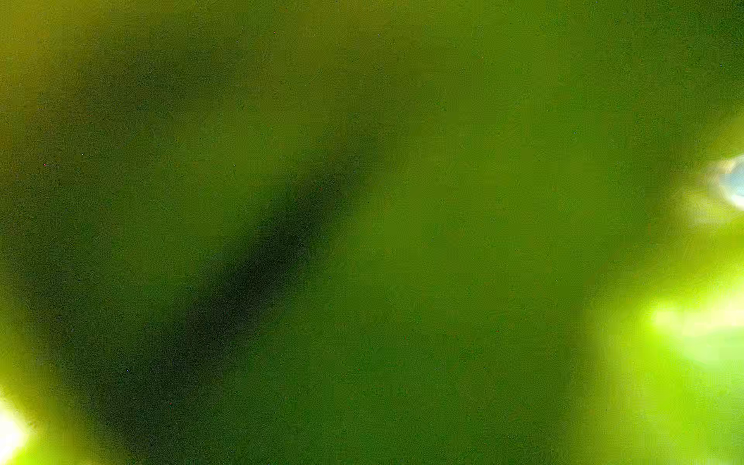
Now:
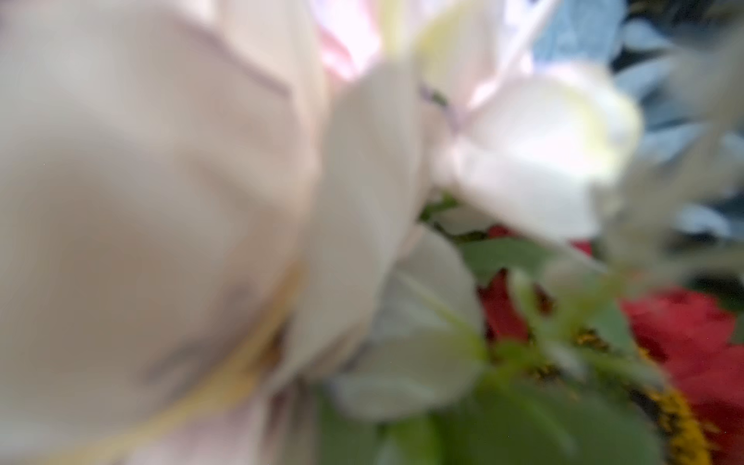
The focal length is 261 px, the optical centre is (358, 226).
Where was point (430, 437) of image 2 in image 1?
moved
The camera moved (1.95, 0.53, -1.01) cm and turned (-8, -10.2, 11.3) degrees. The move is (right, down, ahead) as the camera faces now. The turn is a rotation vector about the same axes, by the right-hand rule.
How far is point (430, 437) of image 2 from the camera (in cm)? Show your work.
In image 1: it moved, so can't triangulate
Estimated depth ≈ 7.4 cm
